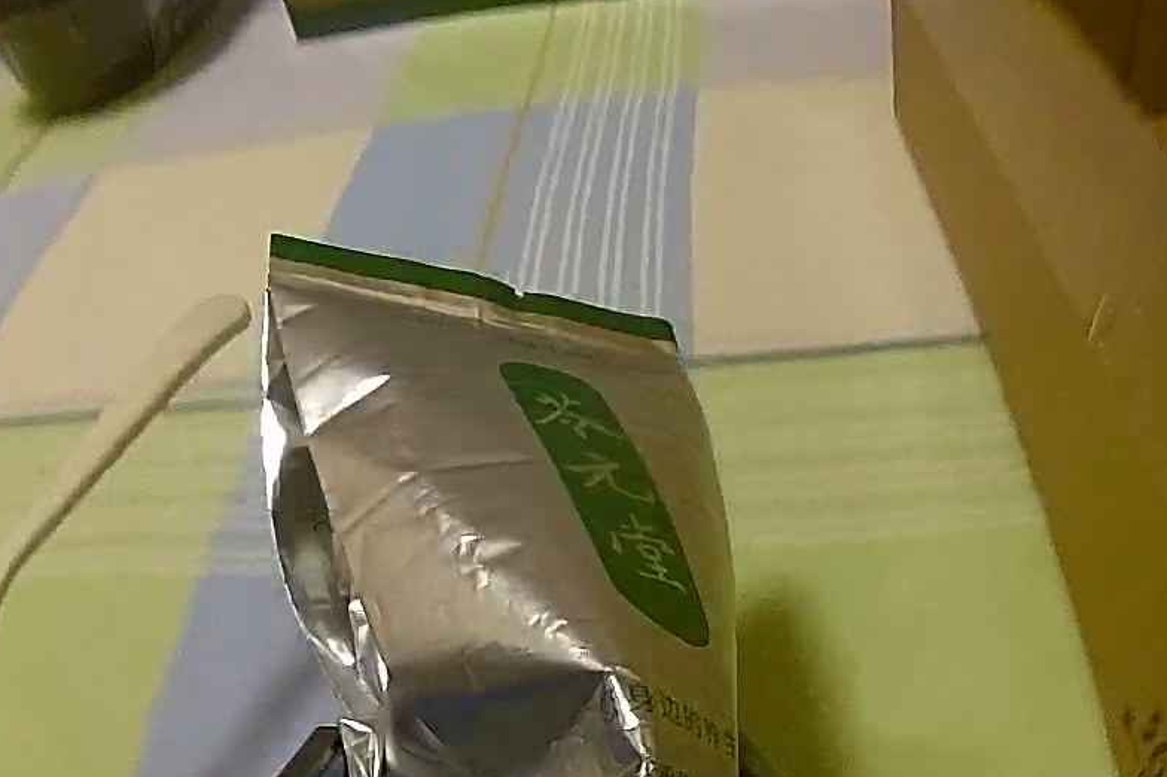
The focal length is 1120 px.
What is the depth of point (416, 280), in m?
0.172
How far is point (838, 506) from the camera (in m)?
0.302
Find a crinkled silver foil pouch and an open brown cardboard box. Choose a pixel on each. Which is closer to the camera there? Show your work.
Crinkled silver foil pouch: at (533, 651), depth ≈ 11.9 cm
Open brown cardboard box: at (1054, 353), depth ≈ 25.4 cm
Comparison: 11.9 < 25.4
Closer to the camera: crinkled silver foil pouch
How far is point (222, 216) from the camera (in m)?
0.467
